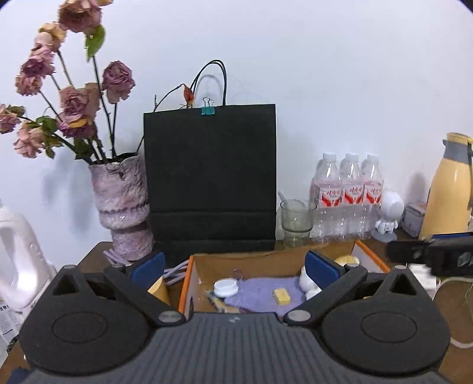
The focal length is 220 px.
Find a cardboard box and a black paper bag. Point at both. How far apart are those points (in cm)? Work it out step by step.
Cardboard box: pixel (189, 284), depth: about 31.8 cm
Black paper bag: pixel (210, 183), depth: about 41.0 cm
Difference in the image plane: about 16.1 cm
Depth difference = 41.0 - 31.8 = 9.2 cm
Total distance = sqrt(difference in the image plane^2 + depth difference^2) = sqrt(16.1^2 + 9.2^2) = 18.5 cm
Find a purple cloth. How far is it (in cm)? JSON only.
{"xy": [266, 291], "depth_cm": 36.1}
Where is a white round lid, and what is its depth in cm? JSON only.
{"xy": [225, 288], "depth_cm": 33.6}
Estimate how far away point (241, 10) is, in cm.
38.2
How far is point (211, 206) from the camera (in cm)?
42.3
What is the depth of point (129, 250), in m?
0.464
